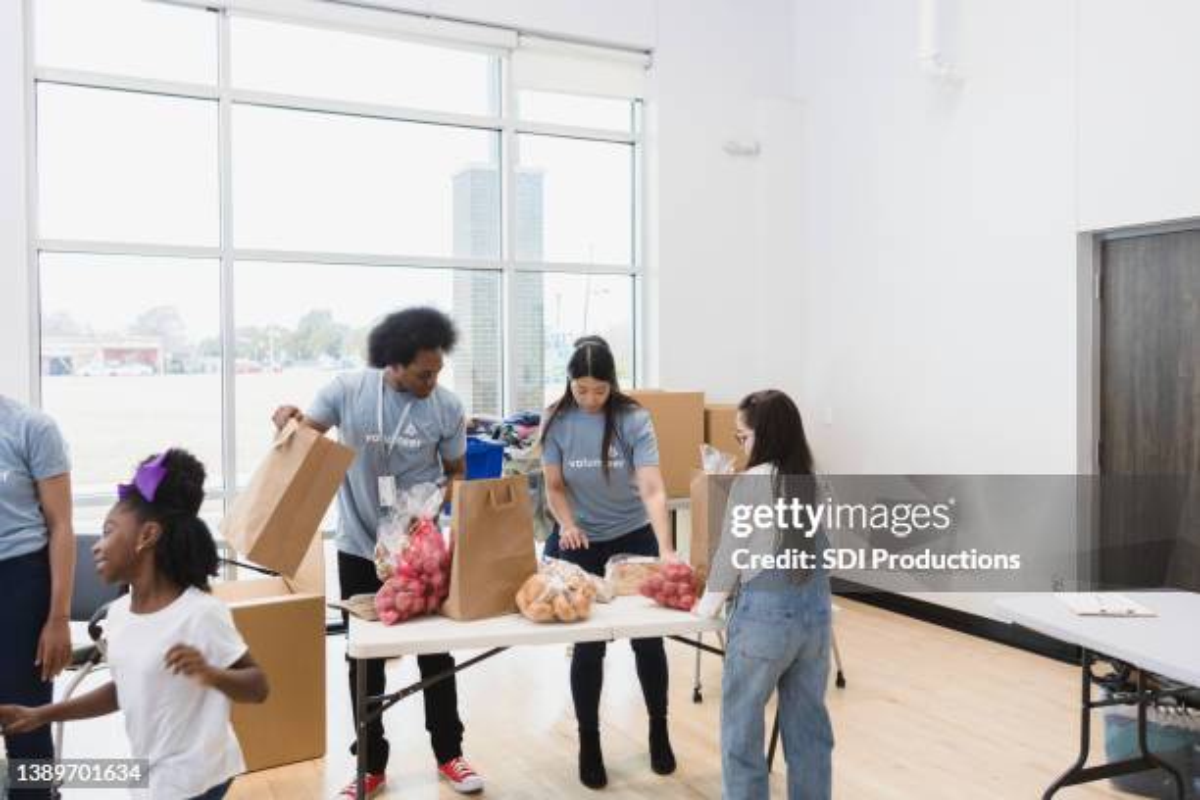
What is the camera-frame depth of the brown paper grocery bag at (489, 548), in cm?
256.4
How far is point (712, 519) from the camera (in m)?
2.68
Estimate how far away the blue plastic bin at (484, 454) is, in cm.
492.6
